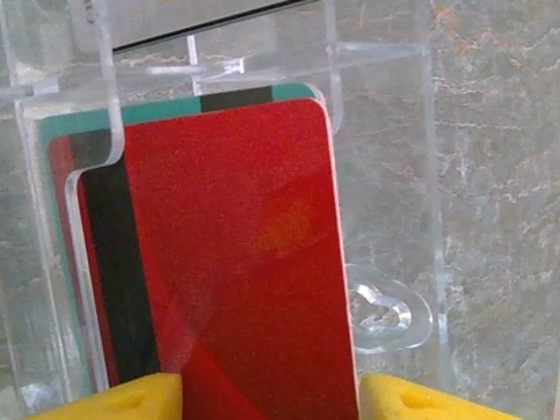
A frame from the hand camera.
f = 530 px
The red card at (233, 273) lies at roughly 9 centimeters from the camera.
Between pixel (76, 333) and pixel (469, 309), the more distant from the lens is pixel (469, 309).
In the real scene, pixel (76, 190) and the red card at (233, 273) are separated by 3 centimeters, point to point.
